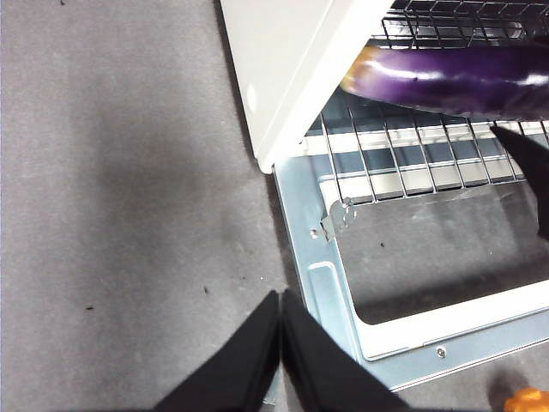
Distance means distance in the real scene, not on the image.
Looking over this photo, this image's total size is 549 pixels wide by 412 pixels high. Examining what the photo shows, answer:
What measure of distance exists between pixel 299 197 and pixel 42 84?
8.35 inches

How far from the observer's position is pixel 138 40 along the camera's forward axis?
0.33m

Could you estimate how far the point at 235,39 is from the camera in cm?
29.8

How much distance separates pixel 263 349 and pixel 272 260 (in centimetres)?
20.2

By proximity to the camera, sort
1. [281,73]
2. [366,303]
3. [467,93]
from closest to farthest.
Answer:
[281,73], [467,93], [366,303]

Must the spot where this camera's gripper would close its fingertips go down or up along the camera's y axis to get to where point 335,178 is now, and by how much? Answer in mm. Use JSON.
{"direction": "up", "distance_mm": 50}

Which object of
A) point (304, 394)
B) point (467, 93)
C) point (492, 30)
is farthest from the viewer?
point (492, 30)

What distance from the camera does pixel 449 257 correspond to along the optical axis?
33.8 cm

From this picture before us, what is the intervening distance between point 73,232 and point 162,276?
0.07 m

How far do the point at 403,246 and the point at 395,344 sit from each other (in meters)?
0.10

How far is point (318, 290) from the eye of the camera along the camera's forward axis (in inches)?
10.05

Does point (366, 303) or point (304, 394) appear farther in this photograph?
point (366, 303)

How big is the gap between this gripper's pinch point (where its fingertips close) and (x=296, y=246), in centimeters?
13.8

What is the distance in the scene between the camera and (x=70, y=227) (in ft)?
0.88

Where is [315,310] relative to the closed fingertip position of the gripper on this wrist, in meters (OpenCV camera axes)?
(0.021, 0.037, 0.128)

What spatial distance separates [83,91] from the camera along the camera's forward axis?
302mm

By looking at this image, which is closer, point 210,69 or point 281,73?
point 281,73

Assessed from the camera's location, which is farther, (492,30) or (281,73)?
(492,30)

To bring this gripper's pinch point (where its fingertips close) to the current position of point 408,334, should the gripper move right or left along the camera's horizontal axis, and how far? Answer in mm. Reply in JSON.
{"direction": "right", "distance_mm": 85}

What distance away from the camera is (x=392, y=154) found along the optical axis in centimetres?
31.5

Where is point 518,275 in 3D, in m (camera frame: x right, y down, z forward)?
(0.213, 0.062, 0.351)

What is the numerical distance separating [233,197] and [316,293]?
0.332ft

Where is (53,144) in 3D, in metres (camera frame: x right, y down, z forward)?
(-0.164, -0.045, 0.282)

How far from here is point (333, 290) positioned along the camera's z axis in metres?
0.26

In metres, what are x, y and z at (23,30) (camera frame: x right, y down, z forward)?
(-0.202, -0.138, 0.305)

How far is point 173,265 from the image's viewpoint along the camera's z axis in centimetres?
27.6

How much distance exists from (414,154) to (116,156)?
0.781 feet
